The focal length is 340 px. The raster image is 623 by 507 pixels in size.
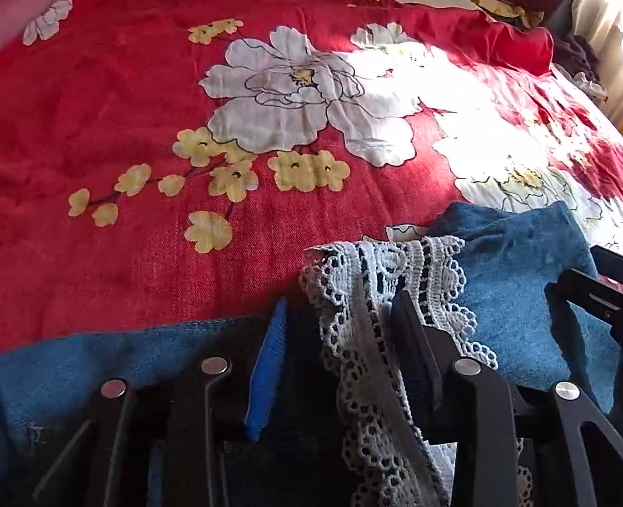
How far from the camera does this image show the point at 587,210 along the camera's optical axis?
22.5cm

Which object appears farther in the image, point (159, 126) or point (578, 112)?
point (578, 112)

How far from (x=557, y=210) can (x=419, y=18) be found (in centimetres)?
30.7

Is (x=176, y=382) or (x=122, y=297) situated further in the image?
(x=122, y=297)

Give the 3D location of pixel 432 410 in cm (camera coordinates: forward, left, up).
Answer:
(7.0, -2.7, -3.7)

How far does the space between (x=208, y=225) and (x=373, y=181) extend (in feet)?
0.302

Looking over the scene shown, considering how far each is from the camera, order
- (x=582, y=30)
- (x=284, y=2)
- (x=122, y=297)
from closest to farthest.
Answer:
(x=122, y=297) < (x=284, y=2) < (x=582, y=30)

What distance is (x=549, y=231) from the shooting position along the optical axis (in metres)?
0.155

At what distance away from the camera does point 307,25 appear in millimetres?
269

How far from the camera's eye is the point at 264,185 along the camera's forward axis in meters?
0.172

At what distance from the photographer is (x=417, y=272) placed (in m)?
0.129

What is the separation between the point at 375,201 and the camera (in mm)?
178

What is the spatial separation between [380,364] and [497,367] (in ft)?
0.193

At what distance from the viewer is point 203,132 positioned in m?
0.186

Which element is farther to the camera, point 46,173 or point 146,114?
point 146,114

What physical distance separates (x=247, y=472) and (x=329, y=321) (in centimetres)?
6.1

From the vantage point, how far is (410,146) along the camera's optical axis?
20.7 centimetres

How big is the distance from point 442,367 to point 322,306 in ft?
0.160

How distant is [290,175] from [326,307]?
87mm

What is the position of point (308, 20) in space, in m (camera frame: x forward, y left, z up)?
(0.272, 0.007, 0.219)

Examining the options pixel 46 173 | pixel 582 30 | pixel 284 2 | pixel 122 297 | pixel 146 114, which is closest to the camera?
pixel 122 297

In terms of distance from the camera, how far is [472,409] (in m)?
0.063

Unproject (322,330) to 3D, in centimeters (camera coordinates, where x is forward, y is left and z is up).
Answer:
(11.4, -0.4, -2.6)
